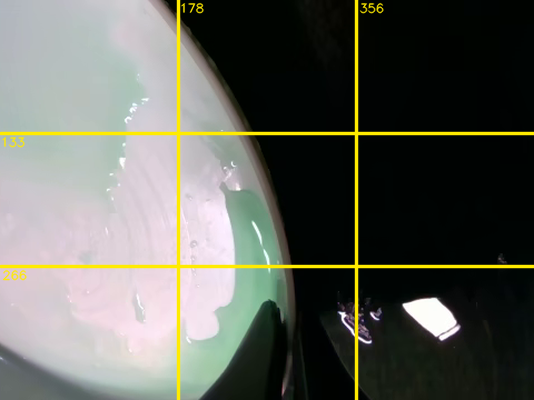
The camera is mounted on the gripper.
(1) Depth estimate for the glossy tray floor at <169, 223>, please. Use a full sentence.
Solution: In camera coordinates, the glossy tray floor at <169, 223> has a depth of 4.5 inches.
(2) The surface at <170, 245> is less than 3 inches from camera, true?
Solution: No
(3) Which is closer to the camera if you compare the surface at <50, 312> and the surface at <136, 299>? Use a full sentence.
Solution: Of the surface at <136, 299> and the surface at <50, 312>, the one nearer the lens is the surface at <136, 299>.
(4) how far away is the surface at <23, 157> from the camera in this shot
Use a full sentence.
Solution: The camera's distance to the surface at <23, 157> comes out to 5.0 inches.
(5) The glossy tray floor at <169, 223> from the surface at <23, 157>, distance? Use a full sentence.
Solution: The straight-line distance between the glossy tray floor at <169, 223> and the surface at <23, 157> is 2.4 inches.
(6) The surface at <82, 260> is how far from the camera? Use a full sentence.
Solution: Along the camera's viewing axis, the surface at <82, 260> is 5.3 inches out.
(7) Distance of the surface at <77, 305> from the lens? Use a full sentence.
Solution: The range from the camera to the surface at <77, 305> is 5.7 inches.
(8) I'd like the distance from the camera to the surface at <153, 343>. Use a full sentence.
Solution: The surface at <153, 343> is at a depth of 5.3 inches.
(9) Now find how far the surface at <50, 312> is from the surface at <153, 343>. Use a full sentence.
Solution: Measured point to point, the surface at <153, 343> and the surface at <50, 312> are 2.0 inches apart.
